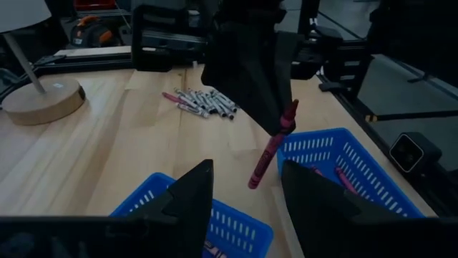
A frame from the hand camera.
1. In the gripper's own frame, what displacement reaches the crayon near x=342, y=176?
right by 14.7 cm / down by 11.6 cm / forward by 18.8 cm
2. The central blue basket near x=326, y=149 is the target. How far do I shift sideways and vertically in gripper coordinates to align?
right by 13.2 cm / down by 8.8 cm
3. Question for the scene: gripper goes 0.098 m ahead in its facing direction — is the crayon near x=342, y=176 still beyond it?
yes
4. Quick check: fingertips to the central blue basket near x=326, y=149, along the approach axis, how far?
21.8 cm
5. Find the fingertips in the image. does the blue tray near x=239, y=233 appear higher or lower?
lower
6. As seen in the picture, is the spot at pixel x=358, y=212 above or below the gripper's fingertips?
below
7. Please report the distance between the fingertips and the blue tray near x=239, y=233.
16.0 cm
